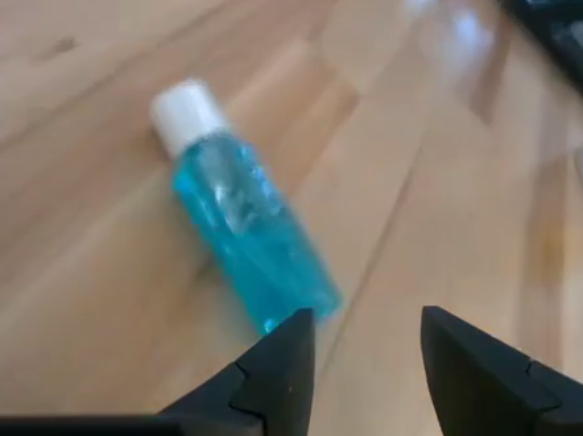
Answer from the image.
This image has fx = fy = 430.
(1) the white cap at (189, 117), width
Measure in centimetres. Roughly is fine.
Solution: about 2 cm
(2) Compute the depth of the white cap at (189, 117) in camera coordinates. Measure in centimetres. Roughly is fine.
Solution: about 14 cm
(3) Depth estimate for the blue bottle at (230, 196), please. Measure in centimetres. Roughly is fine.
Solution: about 13 cm
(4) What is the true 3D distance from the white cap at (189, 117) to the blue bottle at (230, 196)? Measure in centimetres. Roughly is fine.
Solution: about 3 cm
